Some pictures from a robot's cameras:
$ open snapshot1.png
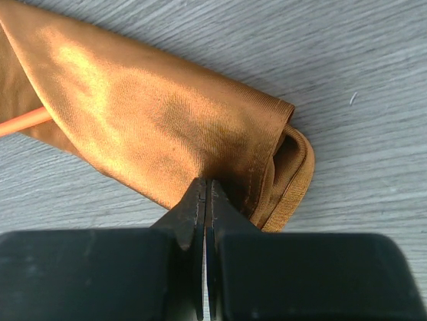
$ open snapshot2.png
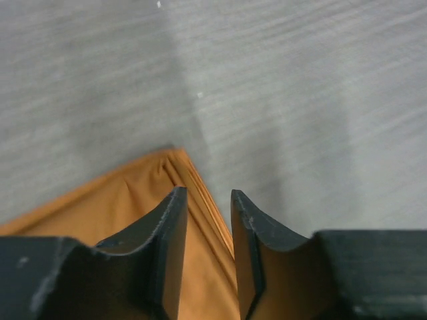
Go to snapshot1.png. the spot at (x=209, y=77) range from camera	131 mm
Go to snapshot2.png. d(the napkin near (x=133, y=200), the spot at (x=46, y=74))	100 mm
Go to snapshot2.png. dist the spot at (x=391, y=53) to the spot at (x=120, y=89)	238 mm
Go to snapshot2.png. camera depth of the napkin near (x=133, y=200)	193 mm
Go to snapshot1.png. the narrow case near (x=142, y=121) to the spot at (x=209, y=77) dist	41 mm
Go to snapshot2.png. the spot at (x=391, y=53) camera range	236 mm
